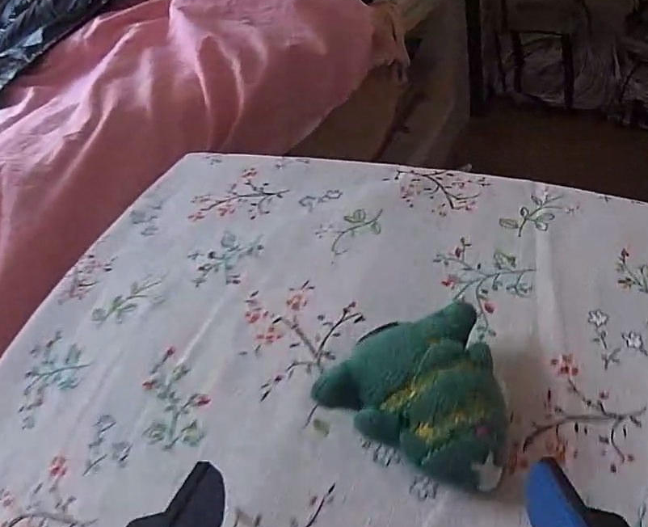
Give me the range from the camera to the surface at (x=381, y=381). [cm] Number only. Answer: 16.0
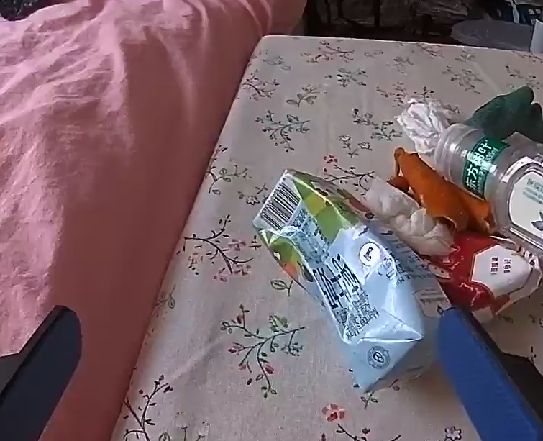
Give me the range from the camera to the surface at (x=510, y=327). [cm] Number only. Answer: 23.4
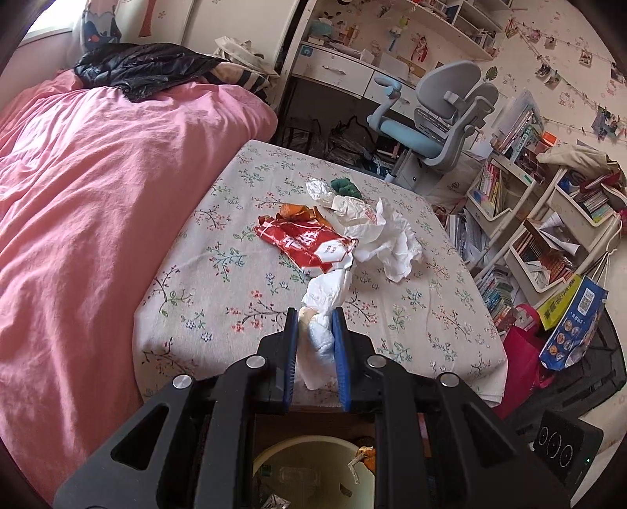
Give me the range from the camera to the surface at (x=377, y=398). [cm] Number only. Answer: 6.2
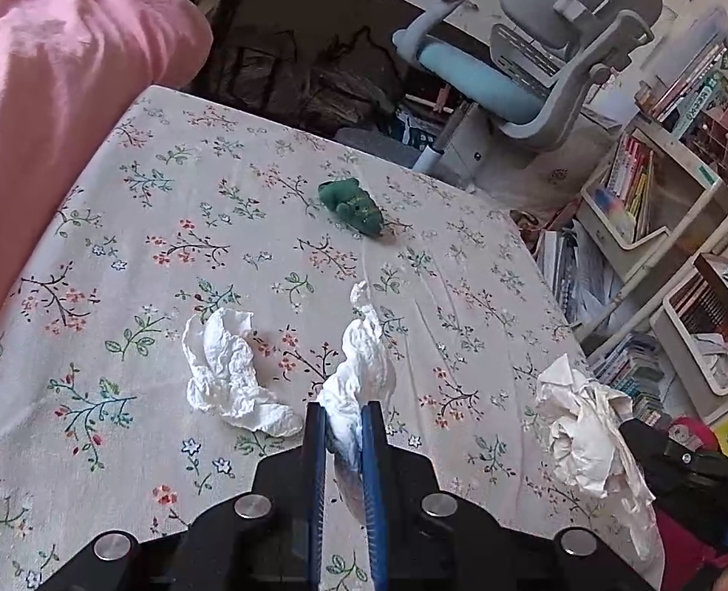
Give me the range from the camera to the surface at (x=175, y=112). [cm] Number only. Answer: 40.7
